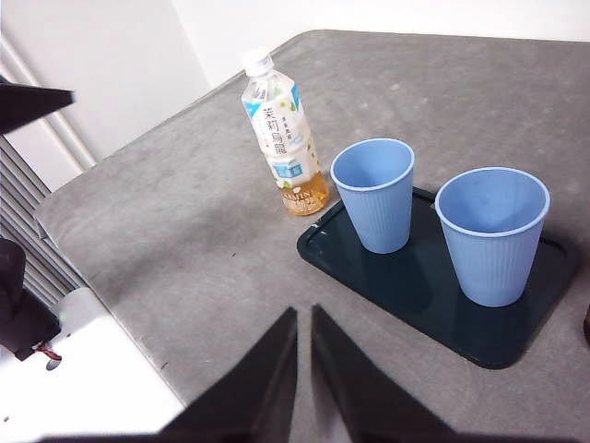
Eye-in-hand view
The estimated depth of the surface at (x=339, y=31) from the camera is 0.98 m.
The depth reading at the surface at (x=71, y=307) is 0.55 m.
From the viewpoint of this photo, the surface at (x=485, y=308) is 0.38 m away.
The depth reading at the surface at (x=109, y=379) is 0.45 m.
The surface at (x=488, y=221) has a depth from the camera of 0.38 m.
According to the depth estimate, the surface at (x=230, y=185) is 0.65 m from the camera.
